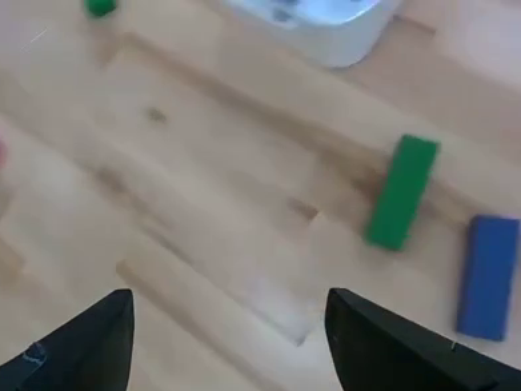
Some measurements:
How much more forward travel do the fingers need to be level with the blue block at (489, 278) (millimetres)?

Approximately 139 mm.

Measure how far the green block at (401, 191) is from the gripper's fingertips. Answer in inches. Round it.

It's 8 in.

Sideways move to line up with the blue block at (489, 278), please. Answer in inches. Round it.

6 in to the right to line up with the blue block at (489, 278).

